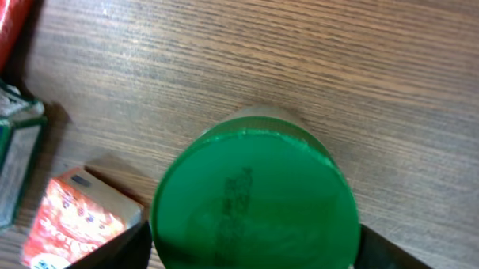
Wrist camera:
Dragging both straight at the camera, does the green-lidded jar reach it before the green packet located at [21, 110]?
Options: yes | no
yes
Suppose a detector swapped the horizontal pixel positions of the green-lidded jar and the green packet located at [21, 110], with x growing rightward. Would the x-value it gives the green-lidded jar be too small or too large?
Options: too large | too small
too small
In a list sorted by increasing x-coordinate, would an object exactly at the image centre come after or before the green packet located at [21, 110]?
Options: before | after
after
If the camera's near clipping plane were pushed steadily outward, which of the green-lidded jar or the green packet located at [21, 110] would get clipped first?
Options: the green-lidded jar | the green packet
the green-lidded jar
